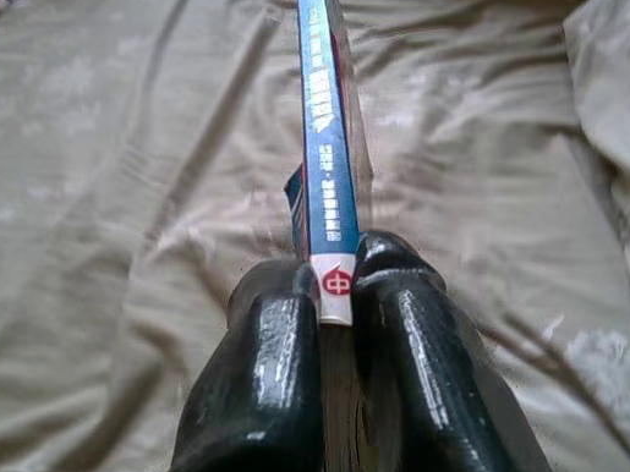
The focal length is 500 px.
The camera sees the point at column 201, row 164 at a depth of 50.8 centimeters.
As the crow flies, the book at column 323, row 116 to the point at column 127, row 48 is 68.0 centimeters.
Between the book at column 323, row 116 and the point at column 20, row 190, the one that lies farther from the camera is the point at column 20, row 190.
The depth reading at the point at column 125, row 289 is 40.4 centimeters.
